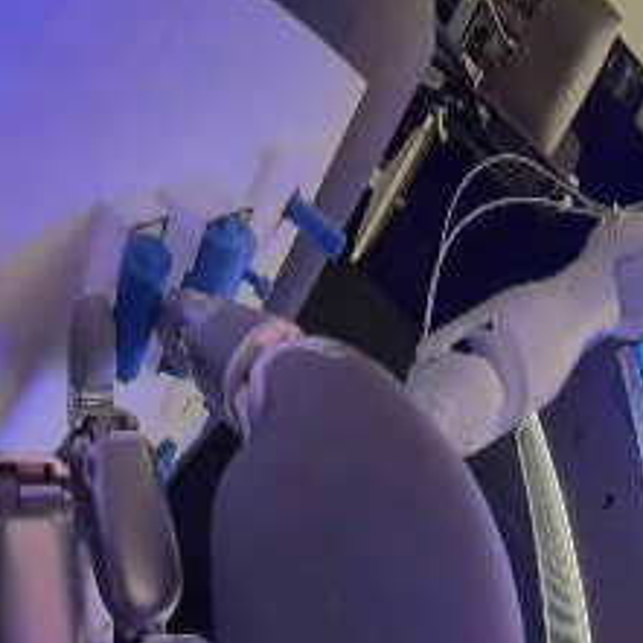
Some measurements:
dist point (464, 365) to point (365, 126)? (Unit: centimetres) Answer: It comes to 21.0 centimetres.
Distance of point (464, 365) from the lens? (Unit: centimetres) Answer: The depth is 39.0 centimetres.
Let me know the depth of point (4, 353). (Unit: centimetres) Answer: Maybe 8.4 centimetres.
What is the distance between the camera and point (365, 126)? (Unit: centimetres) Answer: I'd say 40.4 centimetres.
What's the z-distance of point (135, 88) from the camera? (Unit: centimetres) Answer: Looks like 9.0 centimetres.
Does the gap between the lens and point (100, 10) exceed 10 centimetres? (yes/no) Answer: no
